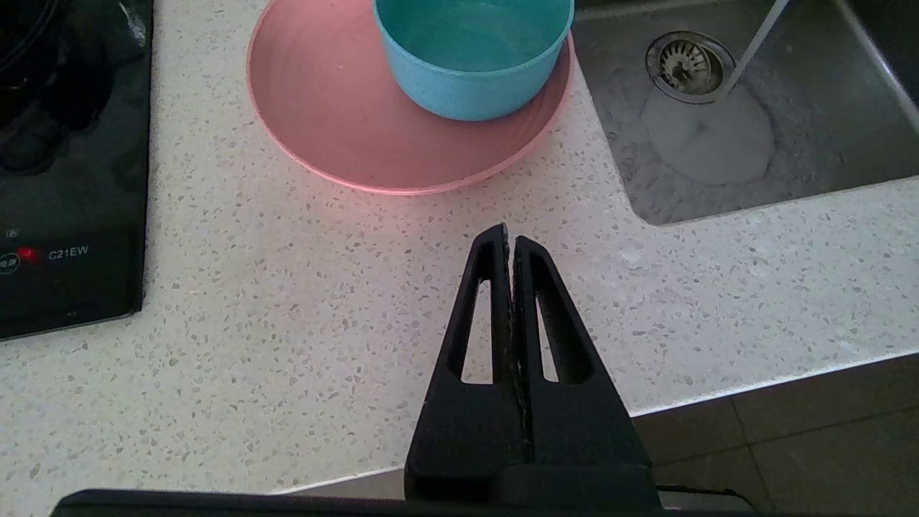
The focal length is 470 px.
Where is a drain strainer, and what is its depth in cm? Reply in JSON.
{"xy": [687, 59], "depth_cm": 33.2}
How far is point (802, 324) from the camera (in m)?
0.267
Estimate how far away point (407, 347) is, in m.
0.258
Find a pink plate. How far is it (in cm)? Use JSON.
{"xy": [339, 115], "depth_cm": 29.8}
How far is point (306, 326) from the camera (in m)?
0.261
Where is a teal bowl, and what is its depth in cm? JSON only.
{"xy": [474, 49], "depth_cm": 31.2}
